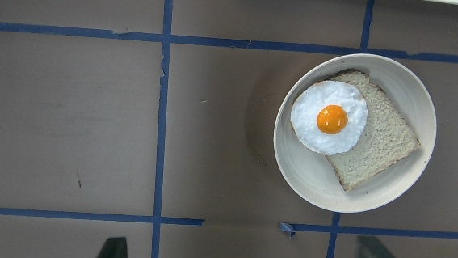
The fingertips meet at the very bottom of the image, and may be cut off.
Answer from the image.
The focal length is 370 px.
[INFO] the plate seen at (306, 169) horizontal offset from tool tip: right by 4.5 inches
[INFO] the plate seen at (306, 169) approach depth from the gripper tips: 12.6 inches
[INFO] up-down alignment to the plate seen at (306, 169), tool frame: down by 2.0 inches
